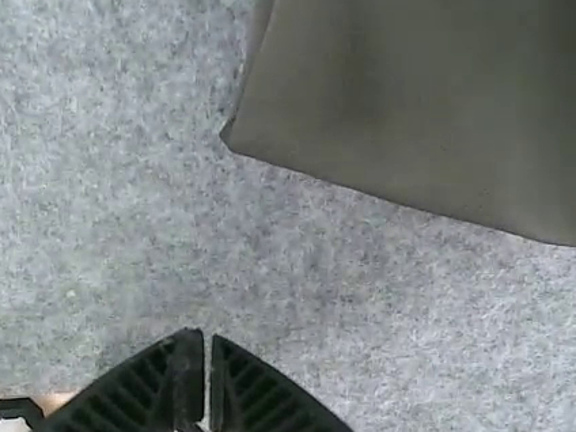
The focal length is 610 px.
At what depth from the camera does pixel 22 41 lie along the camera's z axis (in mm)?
188

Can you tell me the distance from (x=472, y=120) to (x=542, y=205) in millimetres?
32

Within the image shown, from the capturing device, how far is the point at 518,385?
0.244 metres

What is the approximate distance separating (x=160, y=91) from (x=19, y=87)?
0.045m

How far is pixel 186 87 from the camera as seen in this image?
0.195 m

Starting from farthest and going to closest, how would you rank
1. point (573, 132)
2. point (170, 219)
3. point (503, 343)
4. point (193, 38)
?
point (503, 343) > point (170, 219) > point (193, 38) > point (573, 132)

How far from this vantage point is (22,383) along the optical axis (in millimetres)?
233

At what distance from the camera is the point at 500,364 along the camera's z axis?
24.0 centimetres

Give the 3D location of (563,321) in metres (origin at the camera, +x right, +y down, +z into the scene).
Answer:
(0.102, 0.039, 0.234)

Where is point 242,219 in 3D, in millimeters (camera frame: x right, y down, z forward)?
(-16, 1, 213)

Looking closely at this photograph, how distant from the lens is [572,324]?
234 millimetres

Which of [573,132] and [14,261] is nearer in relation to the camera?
[573,132]

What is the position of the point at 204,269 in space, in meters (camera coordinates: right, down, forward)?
(-0.030, 0.019, 0.219)

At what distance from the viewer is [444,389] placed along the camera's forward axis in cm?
24.4

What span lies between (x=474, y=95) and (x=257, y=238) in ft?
0.287

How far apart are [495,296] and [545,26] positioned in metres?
0.105

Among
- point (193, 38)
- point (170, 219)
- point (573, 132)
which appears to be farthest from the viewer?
point (170, 219)

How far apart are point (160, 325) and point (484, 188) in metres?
0.125

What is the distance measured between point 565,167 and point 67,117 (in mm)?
149

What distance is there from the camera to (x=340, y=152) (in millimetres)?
171

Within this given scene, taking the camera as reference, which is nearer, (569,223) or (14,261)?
(569,223)

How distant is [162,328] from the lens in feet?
0.745

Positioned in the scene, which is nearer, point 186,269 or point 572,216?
point 572,216
